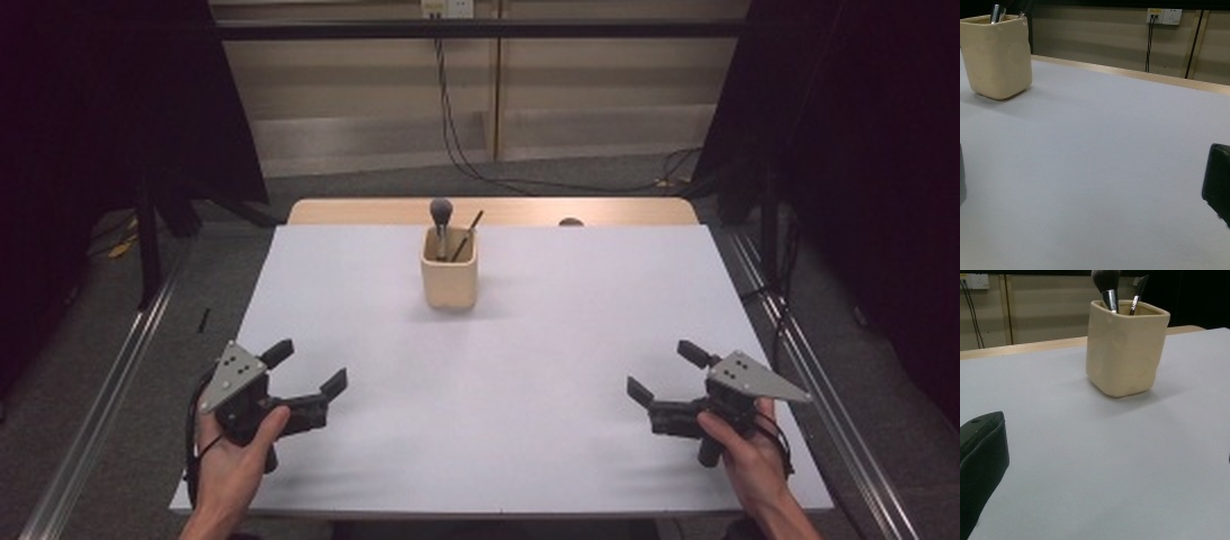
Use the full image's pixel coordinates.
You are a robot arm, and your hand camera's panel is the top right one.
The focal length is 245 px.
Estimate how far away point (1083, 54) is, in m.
1.631
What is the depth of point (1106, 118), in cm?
31.3
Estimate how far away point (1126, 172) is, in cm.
22.9
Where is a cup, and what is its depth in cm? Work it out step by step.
Location: (995, 54)
Edge pixels: (963, 61), (1028, 44)
Apparent size = √((1028 - 963)² + (61 - 44)²) = 67 px
True size ≈ 9.8 cm
Distance from the camera = focal length · true size / apparent size = 245 · 9.8 / 67 = 35.8 cm
